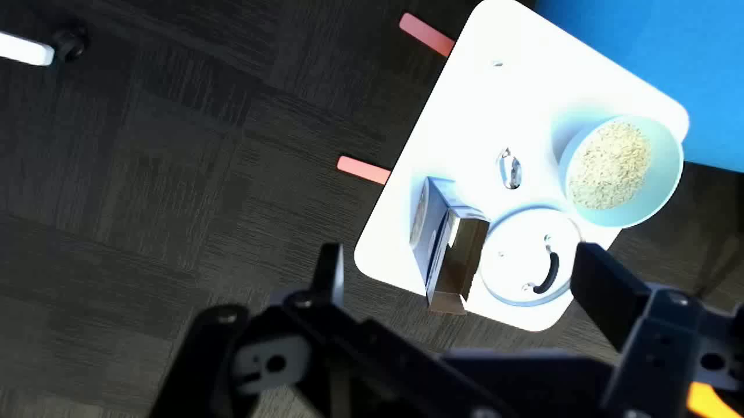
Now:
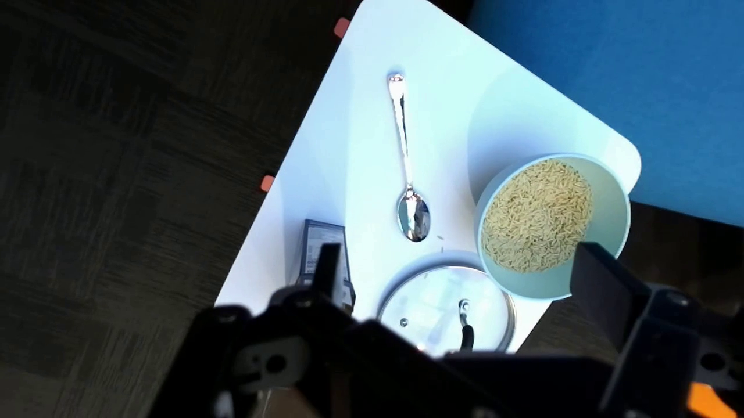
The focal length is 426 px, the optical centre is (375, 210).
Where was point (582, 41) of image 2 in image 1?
[632, 24]
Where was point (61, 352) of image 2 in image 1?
[171, 316]
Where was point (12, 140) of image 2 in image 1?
[131, 136]
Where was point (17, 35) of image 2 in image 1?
[135, 46]
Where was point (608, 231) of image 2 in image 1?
[665, 174]
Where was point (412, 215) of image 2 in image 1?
[509, 169]
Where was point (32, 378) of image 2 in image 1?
[147, 339]
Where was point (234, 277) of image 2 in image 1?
[373, 223]
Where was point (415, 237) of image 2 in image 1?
[511, 185]
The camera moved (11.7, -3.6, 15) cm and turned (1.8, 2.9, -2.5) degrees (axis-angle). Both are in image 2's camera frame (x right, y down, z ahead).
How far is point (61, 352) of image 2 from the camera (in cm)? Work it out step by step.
Match in image 1: (171, 316)
Lens distortion: small
Without the rotation = (171, 316) rotated by (-1.8, -2.9, 2.5) degrees = (137, 324)
Disparity in x = 137 - 61 = 76 px
Pixels from centre = 137 - 375 = -238 px
Depth = (focal length * move right - pixels from centre * move ahead) / disparity = (426 * 11.7 - (-238) * 15) / 76 = (4984.2 - (-3570)) / 76 = 8554.2 / 76 = 112.6 cm
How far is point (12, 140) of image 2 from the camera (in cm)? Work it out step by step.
Match in image 1: (131, 136)
Lens distortion: small
Without the rotation = (131, 136) rotated by (-1.8, -2.9, 2.5) degrees = (106, 136)
Disparity in x = 106 - 12 = 94 px
Pixels from centre = 106 - 375 = -269 px
Depth = (focal length * move right - pixels from centre * move ahead) / disparity = (426 * 11.7 - (-269) * 15) / 94 = (4984.2 - (-4035)) / 94 = 9019.2 / 94 = 95.9 cm
